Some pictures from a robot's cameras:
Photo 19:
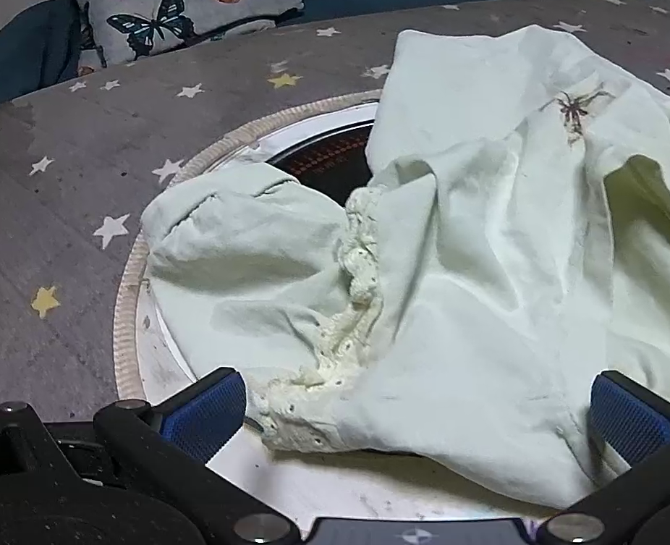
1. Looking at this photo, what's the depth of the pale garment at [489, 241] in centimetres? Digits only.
21.9
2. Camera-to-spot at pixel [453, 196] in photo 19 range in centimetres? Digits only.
21.2
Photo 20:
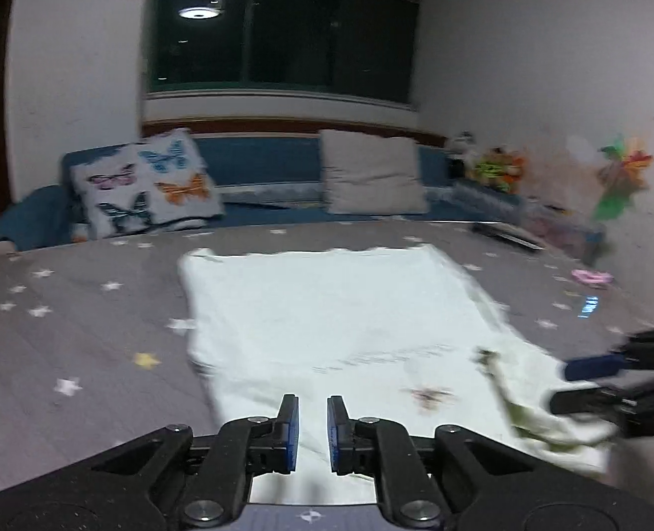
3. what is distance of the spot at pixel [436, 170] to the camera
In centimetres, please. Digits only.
224.4
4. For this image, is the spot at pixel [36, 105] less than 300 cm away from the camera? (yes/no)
Yes
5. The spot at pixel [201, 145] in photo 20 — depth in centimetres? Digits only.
172.4
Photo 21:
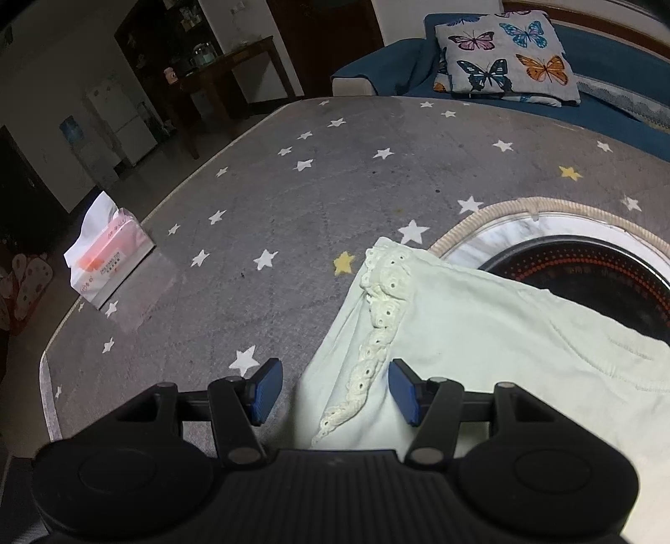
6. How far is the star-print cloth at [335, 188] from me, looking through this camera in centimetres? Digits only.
30.9
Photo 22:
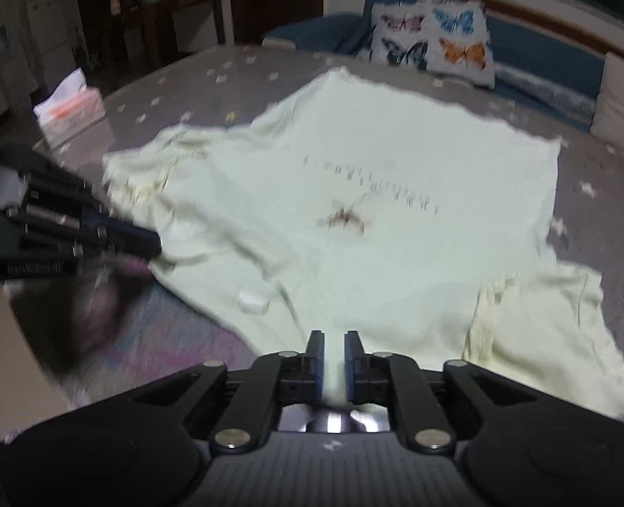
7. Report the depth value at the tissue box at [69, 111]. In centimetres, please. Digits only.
42.3
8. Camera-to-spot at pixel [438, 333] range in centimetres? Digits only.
19.1
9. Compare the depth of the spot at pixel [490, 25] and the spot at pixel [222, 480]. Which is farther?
spot at pixel [490, 25]
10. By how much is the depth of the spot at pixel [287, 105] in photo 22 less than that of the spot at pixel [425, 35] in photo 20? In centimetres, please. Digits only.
218.2
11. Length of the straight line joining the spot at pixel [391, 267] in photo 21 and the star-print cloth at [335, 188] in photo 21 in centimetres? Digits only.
16.3
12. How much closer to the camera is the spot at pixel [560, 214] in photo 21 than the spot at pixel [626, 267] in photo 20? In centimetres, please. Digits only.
114.2
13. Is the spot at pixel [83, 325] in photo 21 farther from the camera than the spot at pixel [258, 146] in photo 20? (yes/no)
No
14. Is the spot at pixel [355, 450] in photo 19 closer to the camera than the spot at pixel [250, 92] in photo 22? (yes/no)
Yes
